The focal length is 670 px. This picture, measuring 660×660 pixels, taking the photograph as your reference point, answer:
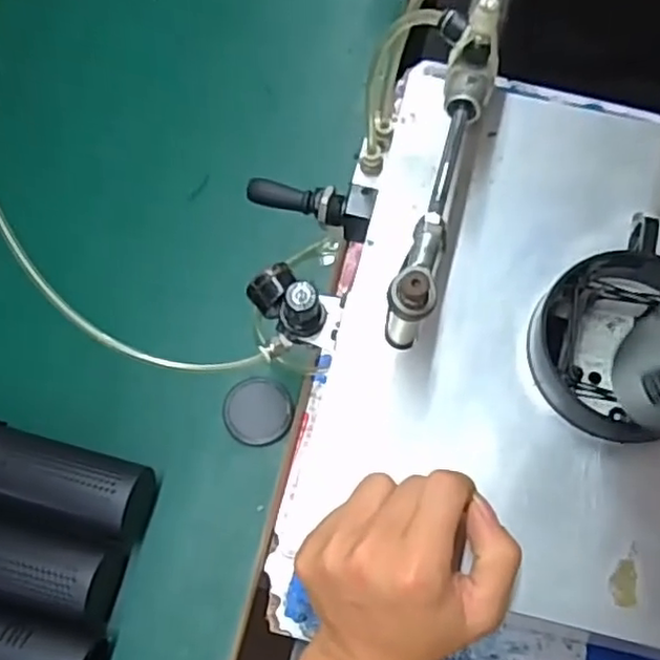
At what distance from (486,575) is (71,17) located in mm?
579

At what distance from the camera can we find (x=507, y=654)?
0.446 metres

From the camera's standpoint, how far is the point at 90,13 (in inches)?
25.08

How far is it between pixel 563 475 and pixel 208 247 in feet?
1.155

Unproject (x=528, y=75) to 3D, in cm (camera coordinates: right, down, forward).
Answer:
(21.3, -26.3, 77.4)

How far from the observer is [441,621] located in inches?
11.00

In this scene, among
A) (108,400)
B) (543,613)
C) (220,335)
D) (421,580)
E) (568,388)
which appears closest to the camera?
(421,580)

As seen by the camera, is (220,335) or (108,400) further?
(220,335)

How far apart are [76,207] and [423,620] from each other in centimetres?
41.1

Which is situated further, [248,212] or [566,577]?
[248,212]

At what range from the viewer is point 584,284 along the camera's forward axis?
0.373 meters

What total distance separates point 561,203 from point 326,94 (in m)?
0.288

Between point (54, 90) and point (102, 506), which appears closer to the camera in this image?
point (102, 506)

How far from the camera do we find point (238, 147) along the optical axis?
1.975ft

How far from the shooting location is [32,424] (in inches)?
20.32

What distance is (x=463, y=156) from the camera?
1.370 ft

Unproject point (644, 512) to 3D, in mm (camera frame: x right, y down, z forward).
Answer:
(162, 95, 333)

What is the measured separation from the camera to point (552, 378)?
0.358 meters

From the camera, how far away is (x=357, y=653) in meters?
0.293

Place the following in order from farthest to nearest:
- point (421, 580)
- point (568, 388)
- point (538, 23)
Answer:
point (538, 23) > point (568, 388) > point (421, 580)

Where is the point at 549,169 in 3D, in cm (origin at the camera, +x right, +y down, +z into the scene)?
(13.2, -9.2, 42.5)

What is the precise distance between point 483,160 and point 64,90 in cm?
35.2

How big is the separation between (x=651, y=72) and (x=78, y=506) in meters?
0.722
